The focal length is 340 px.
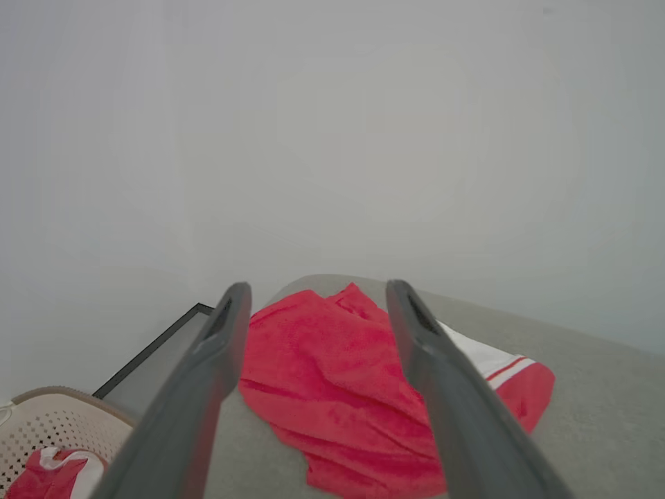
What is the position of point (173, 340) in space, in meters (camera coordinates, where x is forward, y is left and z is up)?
(0.843, 0.401, -0.229)

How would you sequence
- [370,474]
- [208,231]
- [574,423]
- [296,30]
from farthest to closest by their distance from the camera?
[208,231]
[296,30]
[574,423]
[370,474]

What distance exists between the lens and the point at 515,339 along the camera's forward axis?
1.296 ft

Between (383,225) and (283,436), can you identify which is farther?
(383,225)

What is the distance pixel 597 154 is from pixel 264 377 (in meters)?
0.494

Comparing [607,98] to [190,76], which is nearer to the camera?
[607,98]

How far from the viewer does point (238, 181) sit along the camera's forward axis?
68.0cm

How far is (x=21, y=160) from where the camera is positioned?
442mm

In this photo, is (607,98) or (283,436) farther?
(607,98)

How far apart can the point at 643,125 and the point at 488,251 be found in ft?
0.824

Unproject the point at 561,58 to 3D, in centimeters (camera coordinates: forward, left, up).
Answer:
(40.5, -28.0, 23.4)

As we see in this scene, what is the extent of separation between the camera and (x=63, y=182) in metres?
0.508

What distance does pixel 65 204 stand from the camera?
520 millimetres

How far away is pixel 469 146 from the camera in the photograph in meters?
0.490

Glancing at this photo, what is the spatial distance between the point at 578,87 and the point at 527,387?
0.366 meters

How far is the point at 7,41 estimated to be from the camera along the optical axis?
1.269 ft

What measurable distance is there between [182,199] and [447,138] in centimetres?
58.3

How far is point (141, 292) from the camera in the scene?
28.63 inches

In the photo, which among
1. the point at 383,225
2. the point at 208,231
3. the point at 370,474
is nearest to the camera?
the point at 370,474

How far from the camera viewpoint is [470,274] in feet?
1.923

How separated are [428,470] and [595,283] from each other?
0.445 meters

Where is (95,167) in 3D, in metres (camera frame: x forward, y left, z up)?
(0.555, 0.407, 0.141)

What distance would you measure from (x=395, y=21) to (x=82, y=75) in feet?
1.557
